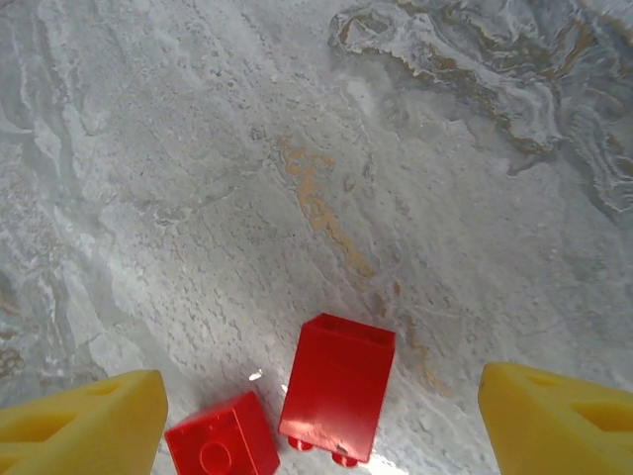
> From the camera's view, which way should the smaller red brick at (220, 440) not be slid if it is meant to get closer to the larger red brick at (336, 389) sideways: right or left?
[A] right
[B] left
B
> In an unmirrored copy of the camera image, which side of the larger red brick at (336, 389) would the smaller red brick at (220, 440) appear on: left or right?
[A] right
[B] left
B
